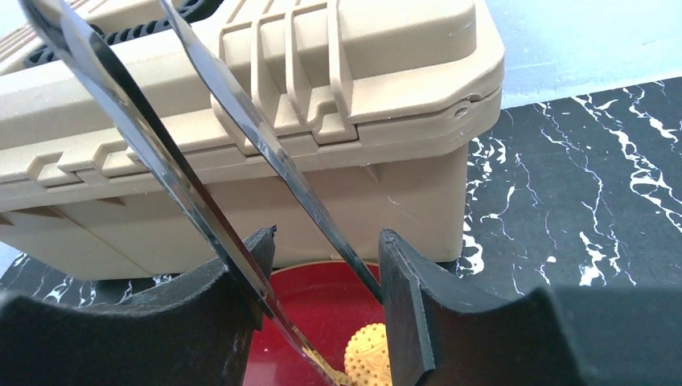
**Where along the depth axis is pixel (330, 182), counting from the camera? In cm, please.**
21.3 cm.

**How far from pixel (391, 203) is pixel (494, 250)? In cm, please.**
12.0 cm.

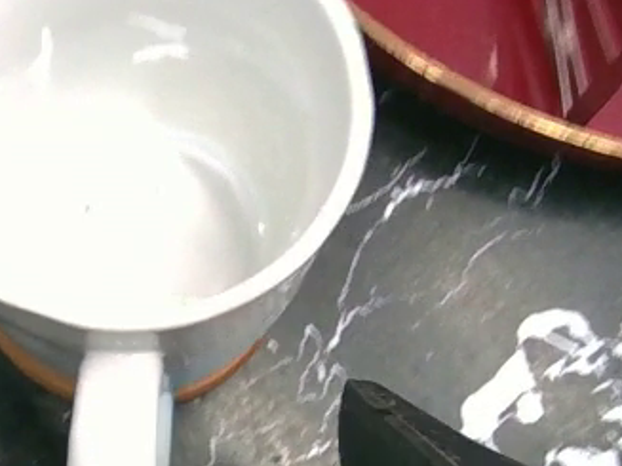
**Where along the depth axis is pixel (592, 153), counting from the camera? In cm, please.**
24.8 cm.

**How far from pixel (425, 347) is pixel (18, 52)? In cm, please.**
13.8 cm.

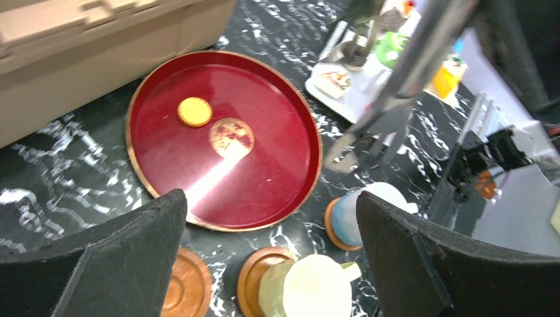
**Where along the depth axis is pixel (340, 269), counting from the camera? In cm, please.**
31.8 cm.

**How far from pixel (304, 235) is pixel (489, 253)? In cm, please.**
39.5 cm.

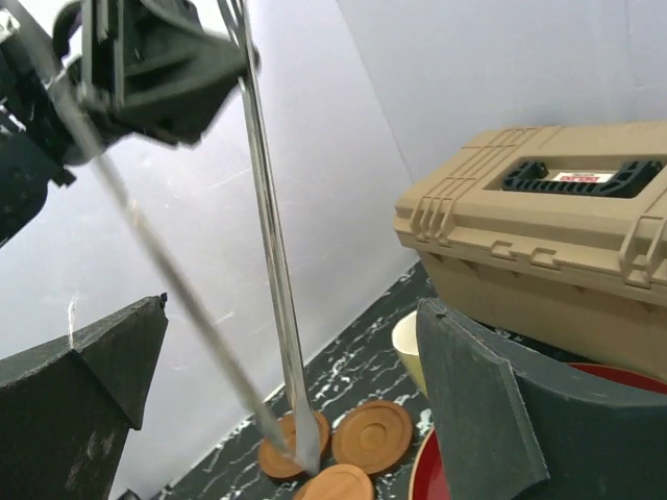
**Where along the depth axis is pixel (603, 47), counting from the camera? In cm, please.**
55.1 cm.

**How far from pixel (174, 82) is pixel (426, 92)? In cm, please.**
60.1 cm.

